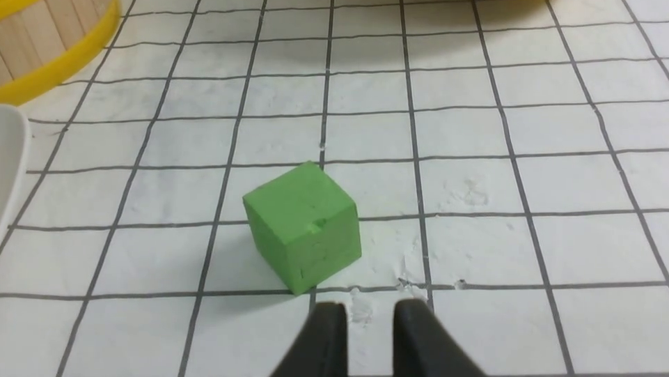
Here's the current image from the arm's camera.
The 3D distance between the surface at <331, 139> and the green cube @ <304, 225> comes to 98 millimeters.
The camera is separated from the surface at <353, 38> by 391 millimeters.
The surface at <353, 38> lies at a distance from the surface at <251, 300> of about 201 millimeters.
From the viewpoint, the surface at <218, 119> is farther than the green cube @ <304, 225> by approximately 108 millimeters.
